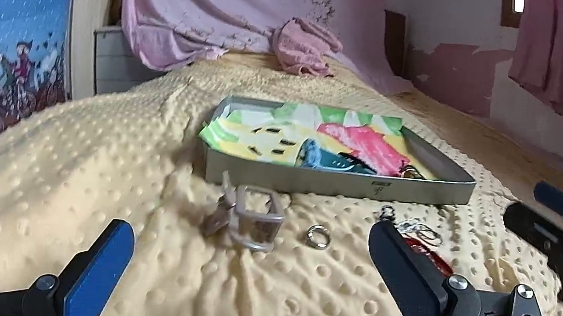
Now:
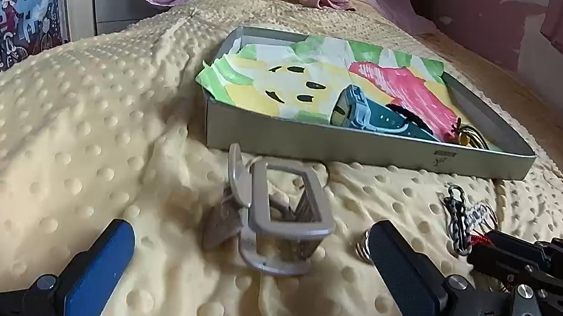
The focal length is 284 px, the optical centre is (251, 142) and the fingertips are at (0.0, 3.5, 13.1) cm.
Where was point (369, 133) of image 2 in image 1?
[318, 170]
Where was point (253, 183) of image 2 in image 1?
[237, 194]
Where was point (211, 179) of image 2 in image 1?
[208, 200]
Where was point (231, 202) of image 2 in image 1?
[223, 205]
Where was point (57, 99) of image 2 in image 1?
[94, 139]
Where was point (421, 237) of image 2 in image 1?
[354, 235]
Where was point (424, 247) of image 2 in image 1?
[355, 240]
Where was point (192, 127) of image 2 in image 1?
[195, 167]
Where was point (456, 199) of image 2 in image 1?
[387, 214]
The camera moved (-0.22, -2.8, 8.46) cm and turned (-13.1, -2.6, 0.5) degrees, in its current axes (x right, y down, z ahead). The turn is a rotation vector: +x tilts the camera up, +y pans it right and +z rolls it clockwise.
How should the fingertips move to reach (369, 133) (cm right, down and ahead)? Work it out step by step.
Same point in image 1: (318, 170)
Lens distortion: too large to triangulate
Depth ≈ 17.6 cm
Right of the camera ≈ 7.8 cm
Down from the camera ≈ -0.6 cm
From the fingertips = (right, down, depth) - fingertips = (7.8, -0.6, 17.6) - (0.0, 3.5, 13.1) = (7.8, -4.1, 4.5) cm
If I closed now, would that point be between the fingertips? no
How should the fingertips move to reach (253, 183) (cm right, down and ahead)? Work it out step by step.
Same point in image 1: (237, 194)
Lens distortion: small
With the camera's turn undone = (237, 194) rotated by (13.1, 2.6, -0.5) degrees = (250, 129)
Disparity in y = 129 - 183 = -54 px
Pixels from centre = 129 - 142 = -13 px
Depth = (focal length * move down - pixels from centre * move ahead) / disparity = (284 * (-2.8) - (-13) * 8.46) / (-54) = (-795.2 - (-109.98)) / (-54) = -685.22 / (-54) = 12.7 cm
Right of the camera = (x - centre x) * depth / focal length = (253 - 251) * 12.7 / 284 = 0.1 cm
Down from the camera = (y - centre y) * depth / focal length = (183 - 142) * 12.7 / 284 = 1.8 cm
From the fingertips = (right, down, depth) - fingertips = (0.1, 1.8, 12.7) - (0.0, 3.5, 13.1) = (0.1, -1.7, -0.4) cm
If I closed now, would that point be between the fingertips? maybe
